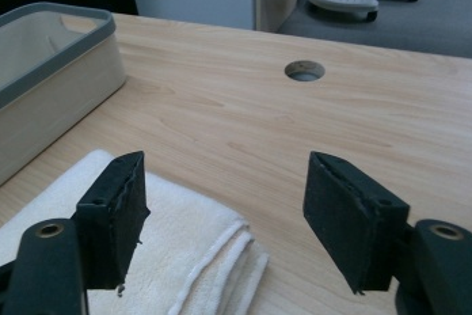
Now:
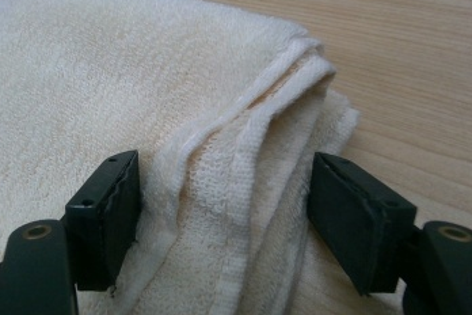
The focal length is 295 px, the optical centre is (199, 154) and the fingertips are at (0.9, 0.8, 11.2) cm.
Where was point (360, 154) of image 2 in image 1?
[271, 279]
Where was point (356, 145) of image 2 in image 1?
[269, 273]
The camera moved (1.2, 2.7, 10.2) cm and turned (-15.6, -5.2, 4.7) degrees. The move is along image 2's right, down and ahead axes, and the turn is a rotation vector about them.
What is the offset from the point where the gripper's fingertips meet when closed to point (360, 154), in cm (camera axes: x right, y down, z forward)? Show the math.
Match in image 1: (271, 279)
Lens distortion: small
Corrected for the turn = (271, 279) rotated by (15.6, 5.2, -4.7) degrees = (300, 187)
Parallax in x = 300 - 360 = -60 px
Pixels from centre = 300 - 199 = 101 px
Depth = (focal length · move right - pixels from centre · move ahead) / parallax = (295 · 1.2 - 101 · 10.2) / (-60) = (354 - 1030.2) / (-60) = -676.2 / (-60) = 11.3 cm
Right of the camera = (x - centre x) · depth / focal length = (360 - 199) · 11.3 / 295 = 6.2 cm
Down from the camera = (y - centre y) · depth / focal length = (154 - 154) · 11.3 / 295 = 0.0 cm
From the fingertips = (right, down, depth) - fingertips = (6.2, 0.0, 11.3) - (0.9, 0.8, 11.2) = (5.3, -0.8, 0.1) cm
If I closed now, would that point be between the fingertips? no
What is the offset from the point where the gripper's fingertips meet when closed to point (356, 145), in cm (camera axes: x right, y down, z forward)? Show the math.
Match in image 1: (269, 273)
Lens distortion: small
Corrected for the turn = (269, 273) rotated by (15.6, 5.2, -4.7) degrees = (298, 182)
Parallax in x = 298 - 356 = -58 px
Pixels from centre = 298 - 199 = 99 px
Depth = (focal length · move right - pixels from centre · move ahead) / parallax = (295 · 1.2 - 99 · 10.2) / (-58) = (354 - 1009.8) / (-58) = -655.8 / (-58) = 11.3 cm
Right of the camera = (x - centre x) · depth / focal length = (356 - 199) · 11.3 / 295 = 6.0 cm
Down from the camera = (y - centre y) · depth / focal length = (145 - 154) · 11.3 / 295 = -0.3 cm
From the fingertips = (right, down, depth) - fingertips = (6.0, -0.3, 11.3) - (0.9, 0.8, 11.2) = (5.1, -1.1, 0.1) cm
If I closed now, would that point be between the fingertips? no
